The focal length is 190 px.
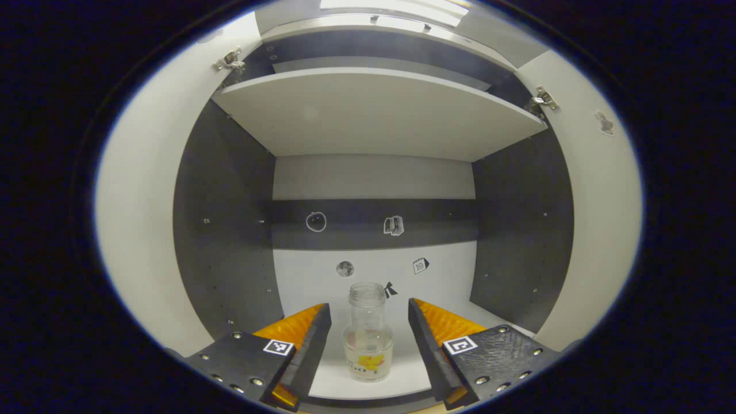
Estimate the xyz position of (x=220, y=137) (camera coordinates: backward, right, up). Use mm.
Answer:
(-167, -195, 108)

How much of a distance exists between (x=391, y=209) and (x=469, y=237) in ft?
0.761

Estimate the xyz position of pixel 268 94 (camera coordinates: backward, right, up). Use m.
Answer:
(-0.167, -0.128, 0.169)

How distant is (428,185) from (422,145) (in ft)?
0.381

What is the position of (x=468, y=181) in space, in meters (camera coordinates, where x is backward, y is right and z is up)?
(-0.442, 0.276, 0.086)

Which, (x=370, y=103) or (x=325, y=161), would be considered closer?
(x=370, y=103)

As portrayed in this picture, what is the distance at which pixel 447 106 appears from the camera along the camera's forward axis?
208 mm

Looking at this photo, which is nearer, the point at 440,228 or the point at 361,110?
the point at 361,110

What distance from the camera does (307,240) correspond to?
38.2 cm

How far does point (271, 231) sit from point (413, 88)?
0.406 meters

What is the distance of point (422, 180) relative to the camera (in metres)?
0.424

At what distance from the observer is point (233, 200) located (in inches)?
8.73

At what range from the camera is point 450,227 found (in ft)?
1.387

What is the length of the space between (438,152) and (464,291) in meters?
0.430

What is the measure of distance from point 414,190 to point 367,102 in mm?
261

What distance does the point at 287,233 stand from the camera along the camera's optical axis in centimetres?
37.8

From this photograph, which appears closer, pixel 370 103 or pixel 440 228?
pixel 370 103

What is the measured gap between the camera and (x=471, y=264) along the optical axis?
1.402ft

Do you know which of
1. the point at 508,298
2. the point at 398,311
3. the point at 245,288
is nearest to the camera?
the point at 245,288

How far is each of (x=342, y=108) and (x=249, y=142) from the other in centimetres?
17.7

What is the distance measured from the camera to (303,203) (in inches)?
15.24

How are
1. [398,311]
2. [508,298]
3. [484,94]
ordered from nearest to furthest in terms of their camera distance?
[484,94], [508,298], [398,311]

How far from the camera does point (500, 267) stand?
1.072ft
